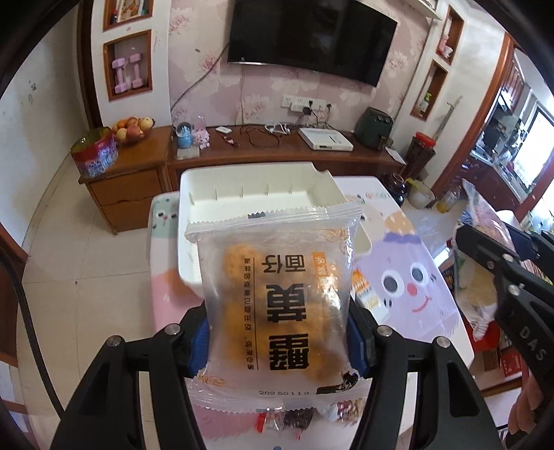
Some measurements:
From the viewpoint of this photo, the spot at (272, 290) is 9.0 centimetres away.
Of the spot at (392, 321) and the spot at (282, 95), the one in front from the camera's view is the spot at (392, 321).
Of the spot at (112, 306) and the spot at (249, 114), the shallower in depth is the spot at (112, 306).
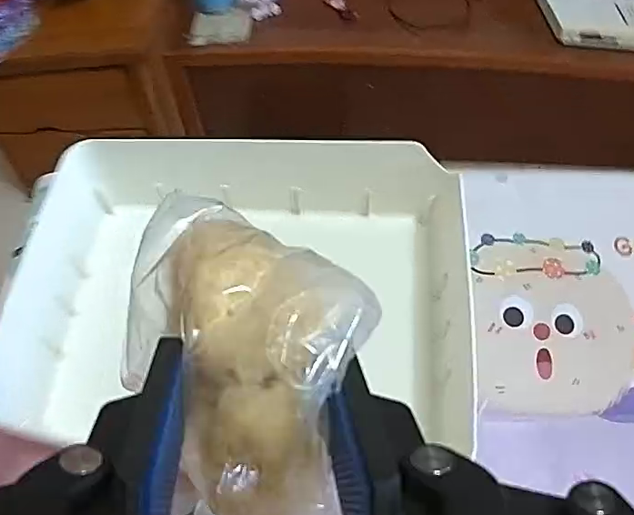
From the viewpoint of this photo, the spot at (503, 221) is 47.2 centimetres away.
Of the spot at (184, 48) and the spot at (595, 420), the one in front from the camera's view is the spot at (595, 420).
Of the spot at (470, 65) and the spot at (561, 447), the shallower in depth is the spot at (561, 447).
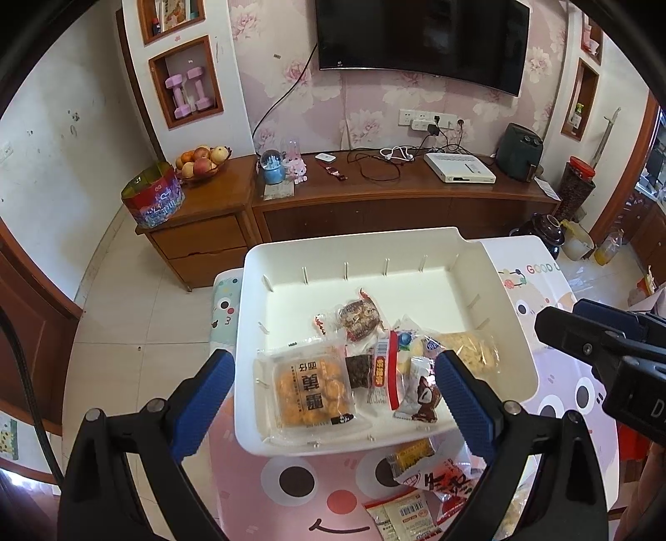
From the viewpoint of this photo, the spot at (416, 200) is 104.5 centimetres away.
Of the spot at (279, 98) and the spot at (399, 150), the one in front from the camera's view is the spot at (279, 98).
Of the spot at (344, 225) and the spot at (118, 227), the shallower in depth is the spot at (344, 225).
